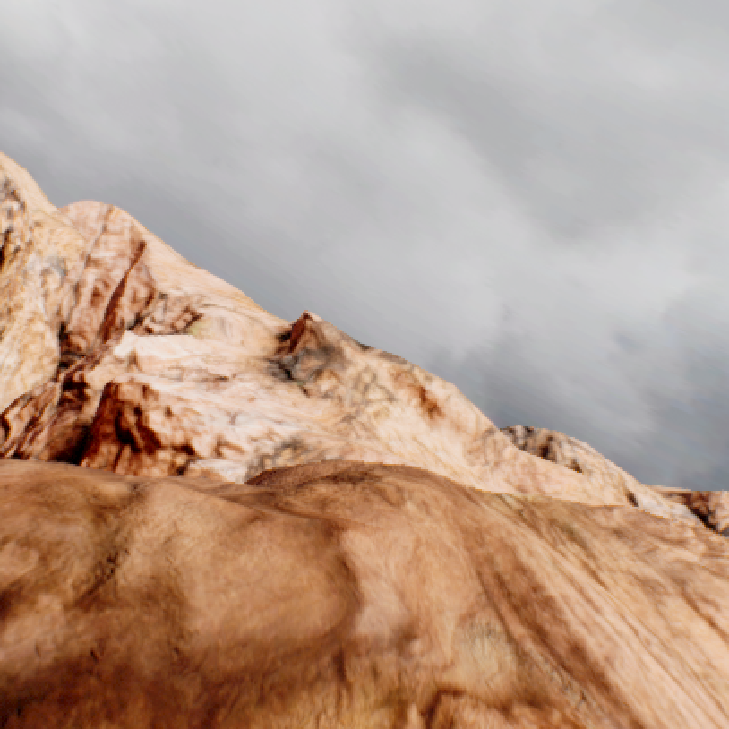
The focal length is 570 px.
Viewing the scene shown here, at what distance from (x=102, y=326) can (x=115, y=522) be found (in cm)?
4093

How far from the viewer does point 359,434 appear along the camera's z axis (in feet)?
106

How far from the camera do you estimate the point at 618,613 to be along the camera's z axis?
7.82 metres

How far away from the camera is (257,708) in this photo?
150 inches

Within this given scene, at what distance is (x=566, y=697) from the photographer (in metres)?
5.53

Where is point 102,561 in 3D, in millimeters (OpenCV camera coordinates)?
(-1831, 1351, 4047)

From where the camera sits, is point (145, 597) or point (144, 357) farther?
point (144, 357)

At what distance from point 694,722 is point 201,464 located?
20.6 m

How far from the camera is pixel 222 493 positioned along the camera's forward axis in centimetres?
685

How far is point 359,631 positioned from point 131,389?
80.2ft

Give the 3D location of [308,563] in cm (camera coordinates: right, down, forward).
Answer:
(-47, 156, 477)

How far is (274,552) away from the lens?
4.74 m

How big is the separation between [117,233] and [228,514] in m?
47.3

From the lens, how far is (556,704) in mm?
5412

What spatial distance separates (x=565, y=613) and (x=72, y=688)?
514 cm

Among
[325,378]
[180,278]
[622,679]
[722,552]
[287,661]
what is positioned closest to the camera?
[287,661]

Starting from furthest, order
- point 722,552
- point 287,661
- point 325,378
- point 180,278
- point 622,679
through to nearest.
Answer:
point 180,278
point 325,378
point 722,552
point 622,679
point 287,661

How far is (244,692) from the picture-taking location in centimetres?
383

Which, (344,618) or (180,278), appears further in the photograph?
(180,278)

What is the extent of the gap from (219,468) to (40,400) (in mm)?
14973

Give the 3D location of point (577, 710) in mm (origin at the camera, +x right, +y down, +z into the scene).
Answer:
(1778, 2895, 5432)

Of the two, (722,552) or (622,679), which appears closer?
(622,679)

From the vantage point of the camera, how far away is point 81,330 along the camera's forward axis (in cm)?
4188
